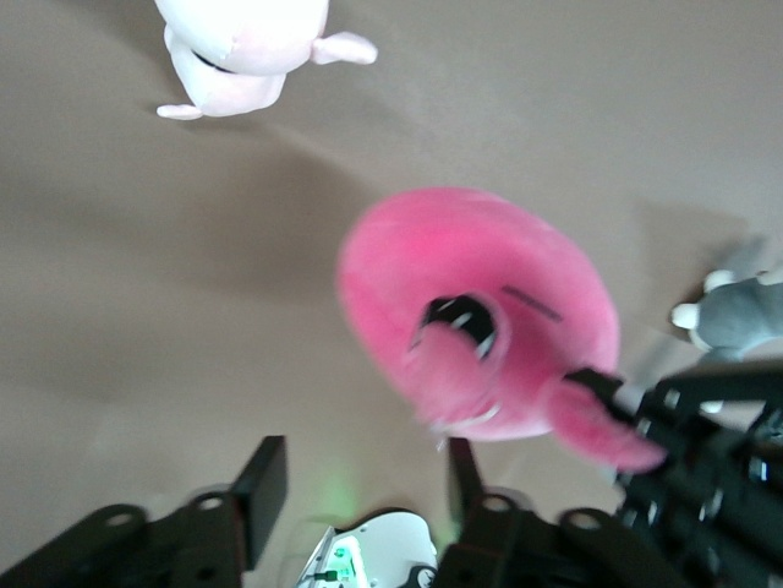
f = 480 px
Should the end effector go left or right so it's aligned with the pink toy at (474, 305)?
right
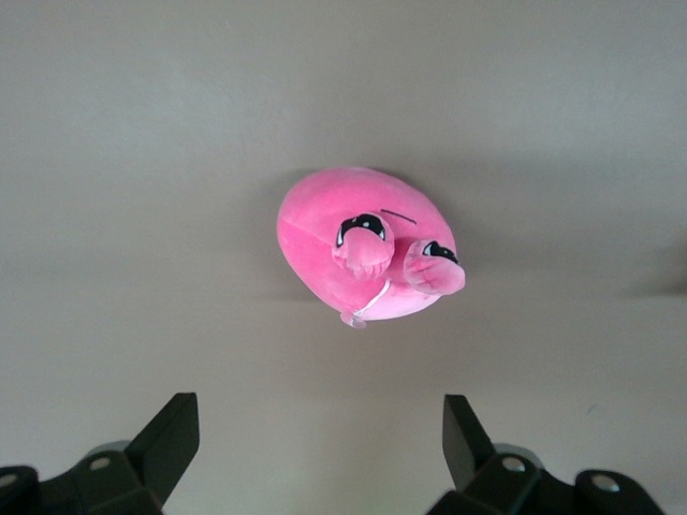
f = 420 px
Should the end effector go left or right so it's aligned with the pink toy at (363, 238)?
right
